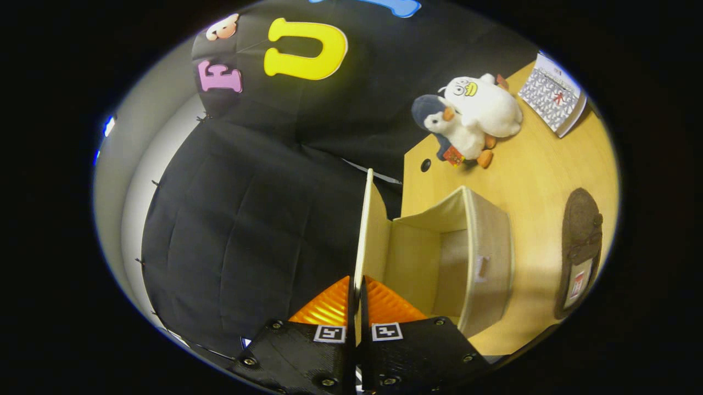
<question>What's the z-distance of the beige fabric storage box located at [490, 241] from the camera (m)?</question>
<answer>Roughly 0.191 m.</answer>
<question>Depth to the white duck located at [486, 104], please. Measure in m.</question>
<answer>0.234 m from the camera.</answer>
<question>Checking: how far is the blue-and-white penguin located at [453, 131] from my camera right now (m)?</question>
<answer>It's 0.323 m away.</answer>
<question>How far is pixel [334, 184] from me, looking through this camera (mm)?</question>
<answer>Approximately 970 mm.</answer>
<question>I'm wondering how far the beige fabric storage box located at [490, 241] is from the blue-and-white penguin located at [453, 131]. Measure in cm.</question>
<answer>Best guess: 27.5 cm.</answer>
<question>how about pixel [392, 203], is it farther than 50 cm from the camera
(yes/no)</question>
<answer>Yes</answer>
